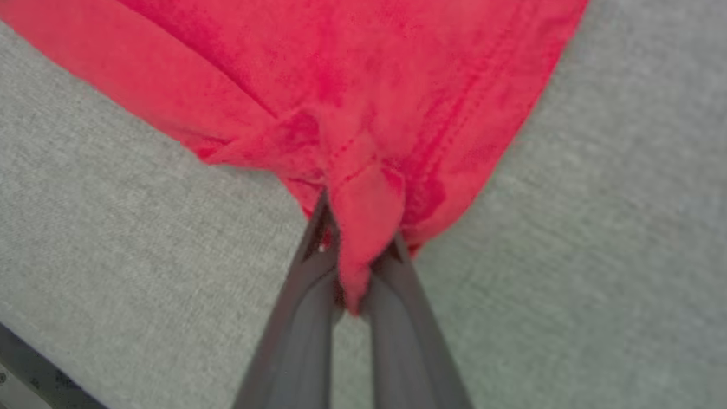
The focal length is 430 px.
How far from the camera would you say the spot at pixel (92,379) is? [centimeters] 12.9 cm
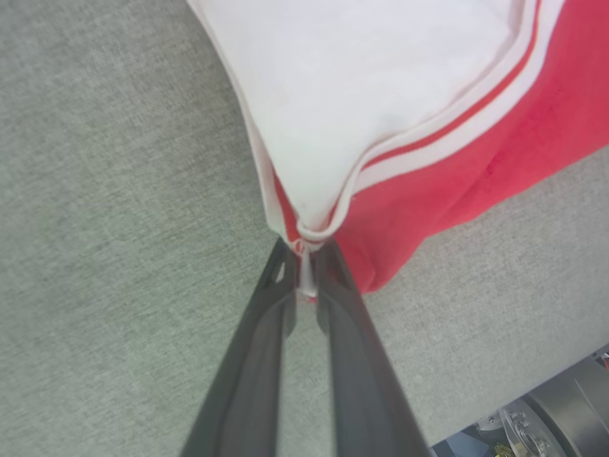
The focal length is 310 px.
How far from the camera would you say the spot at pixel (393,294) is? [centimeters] 13.0 cm
